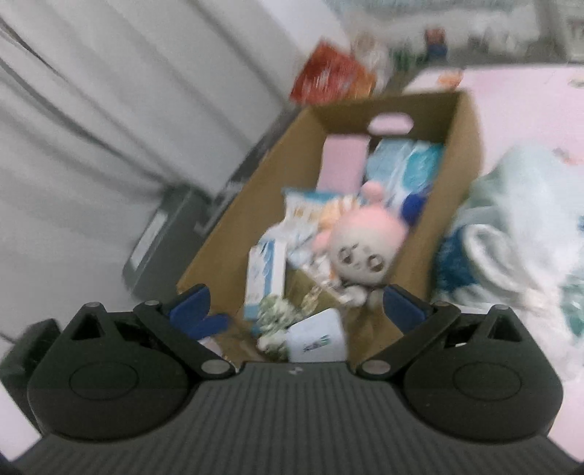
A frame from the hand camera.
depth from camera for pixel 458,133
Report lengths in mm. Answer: 239 mm.
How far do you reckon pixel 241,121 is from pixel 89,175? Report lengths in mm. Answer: 945 mm.
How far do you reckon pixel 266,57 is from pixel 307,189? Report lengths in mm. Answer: 1456 mm.
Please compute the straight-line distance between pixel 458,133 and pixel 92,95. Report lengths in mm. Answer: 1466 mm.
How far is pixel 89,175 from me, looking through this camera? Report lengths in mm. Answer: 1058 mm.
